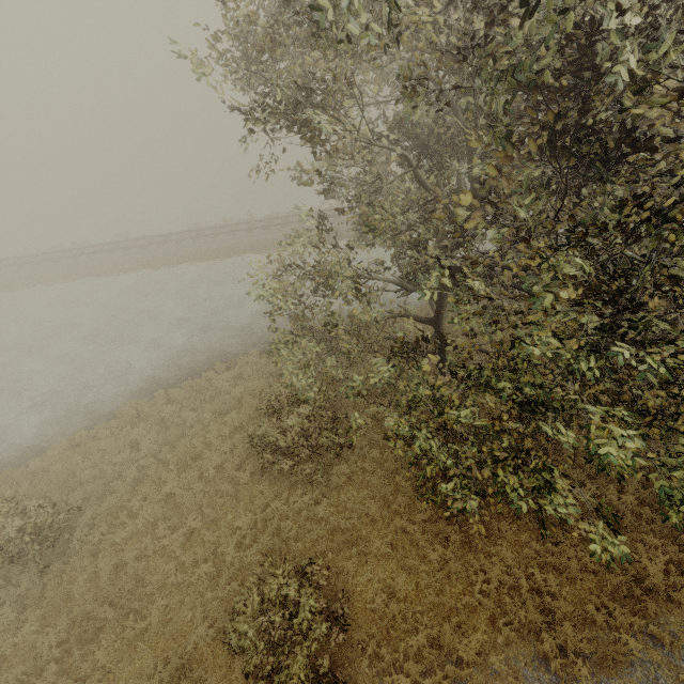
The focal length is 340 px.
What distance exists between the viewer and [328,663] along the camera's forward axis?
6961 millimetres

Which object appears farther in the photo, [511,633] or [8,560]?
[8,560]

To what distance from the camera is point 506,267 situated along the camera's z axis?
26.1 ft

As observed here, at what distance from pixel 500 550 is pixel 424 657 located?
3.20 metres

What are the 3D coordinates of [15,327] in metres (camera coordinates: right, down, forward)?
(-21.00, -0.93, 22.00)

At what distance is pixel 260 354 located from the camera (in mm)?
16688

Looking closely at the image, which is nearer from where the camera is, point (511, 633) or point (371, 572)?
point (511, 633)

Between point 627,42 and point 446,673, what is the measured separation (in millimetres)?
10855

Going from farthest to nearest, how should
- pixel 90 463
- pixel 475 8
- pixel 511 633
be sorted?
pixel 90 463
pixel 511 633
pixel 475 8

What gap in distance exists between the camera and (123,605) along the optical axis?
9008 millimetres

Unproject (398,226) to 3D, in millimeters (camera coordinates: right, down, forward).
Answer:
(1500, -3099, 9141)

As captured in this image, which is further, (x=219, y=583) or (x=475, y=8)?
(x=219, y=583)

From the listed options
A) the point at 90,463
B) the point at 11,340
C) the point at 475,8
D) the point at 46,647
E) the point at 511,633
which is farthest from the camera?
the point at 11,340

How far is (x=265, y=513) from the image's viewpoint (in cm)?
1049

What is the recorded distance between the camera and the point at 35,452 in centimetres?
1366

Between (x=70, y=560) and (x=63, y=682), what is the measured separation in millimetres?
2856

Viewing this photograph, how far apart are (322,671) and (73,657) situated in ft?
21.8

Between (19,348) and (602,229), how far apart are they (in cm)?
2716

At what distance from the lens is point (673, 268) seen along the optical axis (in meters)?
3.77
